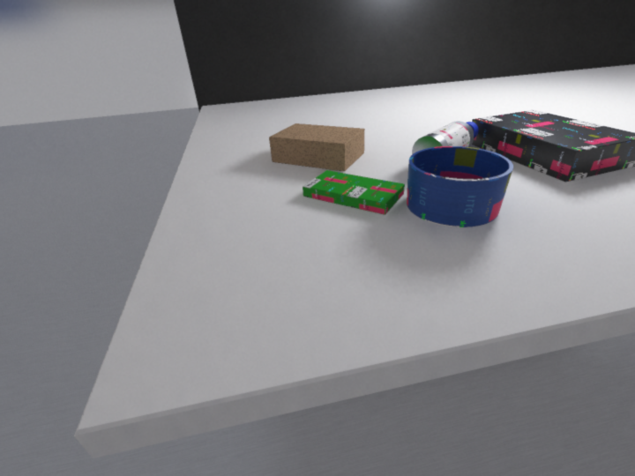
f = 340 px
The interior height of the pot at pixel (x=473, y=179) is 5 centimeters.
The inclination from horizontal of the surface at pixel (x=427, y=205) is 87 degrees.
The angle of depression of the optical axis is 33 degrees.
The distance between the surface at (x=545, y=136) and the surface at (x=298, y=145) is 34 centimeters.
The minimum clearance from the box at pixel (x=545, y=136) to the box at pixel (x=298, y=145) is 18 centimeters.
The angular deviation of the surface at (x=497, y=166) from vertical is 2 degrees.
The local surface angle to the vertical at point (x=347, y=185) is 90 degrees.
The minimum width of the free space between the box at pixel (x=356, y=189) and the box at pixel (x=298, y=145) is 4 centimeters.
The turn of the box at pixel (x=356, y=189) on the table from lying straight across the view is 32 degrees.
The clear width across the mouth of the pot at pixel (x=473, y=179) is 10 centimeters.
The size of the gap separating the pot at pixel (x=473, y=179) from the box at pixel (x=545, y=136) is 11 centimeters.
